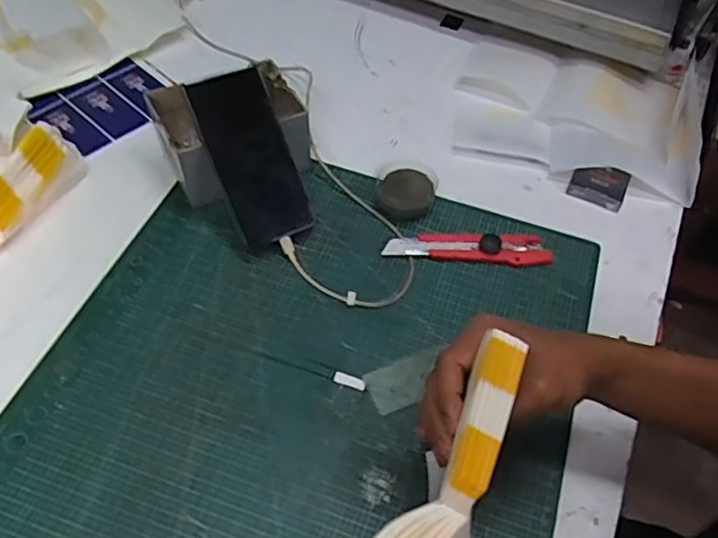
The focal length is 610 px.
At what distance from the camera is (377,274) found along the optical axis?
23.77 inches

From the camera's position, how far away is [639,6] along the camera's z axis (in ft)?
2.388

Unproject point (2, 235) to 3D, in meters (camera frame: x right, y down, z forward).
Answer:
(-0.339, -0.032, 0.604)

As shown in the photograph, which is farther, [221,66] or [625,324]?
[221,66]

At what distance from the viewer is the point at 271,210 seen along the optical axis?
2.012 feet

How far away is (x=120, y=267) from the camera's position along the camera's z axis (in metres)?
0.609

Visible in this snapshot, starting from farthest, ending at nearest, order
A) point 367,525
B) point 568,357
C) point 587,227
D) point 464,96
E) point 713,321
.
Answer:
point 713,321 → point 464,96 → point 587,227 → point 367,525 → point 568,357

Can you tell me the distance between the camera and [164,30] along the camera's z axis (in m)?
0.853

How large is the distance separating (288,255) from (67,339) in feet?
0.689

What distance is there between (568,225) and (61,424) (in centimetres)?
52.0

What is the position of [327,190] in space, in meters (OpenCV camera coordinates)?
(-0.033, -0.085, 0.664)

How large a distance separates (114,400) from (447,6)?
2.212 feet

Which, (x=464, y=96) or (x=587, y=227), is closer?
(x=587, y=227)

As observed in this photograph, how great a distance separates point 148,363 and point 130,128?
0.320 metres

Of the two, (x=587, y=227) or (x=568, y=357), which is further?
(x=587, y=227)

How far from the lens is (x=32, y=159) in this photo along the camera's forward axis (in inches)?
24.60

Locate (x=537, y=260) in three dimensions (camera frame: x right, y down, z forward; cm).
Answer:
(18.1, -0.9, 61.3)

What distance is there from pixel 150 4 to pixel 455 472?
2.601 feet

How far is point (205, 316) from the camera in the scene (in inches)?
22.63

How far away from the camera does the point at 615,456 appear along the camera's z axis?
1.664 feet

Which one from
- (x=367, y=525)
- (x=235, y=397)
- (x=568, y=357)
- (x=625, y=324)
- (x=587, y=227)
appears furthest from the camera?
(x=587, y=227)

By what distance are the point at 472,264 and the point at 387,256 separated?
85 mm

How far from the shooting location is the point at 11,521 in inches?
18.43
